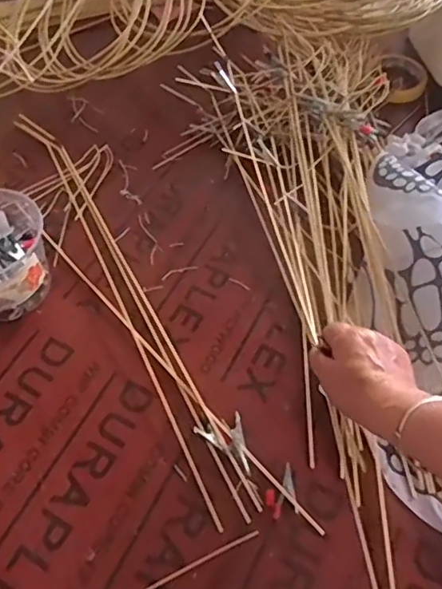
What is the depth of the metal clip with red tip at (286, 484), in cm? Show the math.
Edge pixels: (288, 462), (274, 519)
Physical size: about 5.4 cm
Apparent size = sqrt((288 - 274)^2 + (519 - 462)^2) = 59 px
Focal length: about 590 px
Depth = focal length * physical size / apparent size = 590 * 5.4 / 59 = 54.0 cm
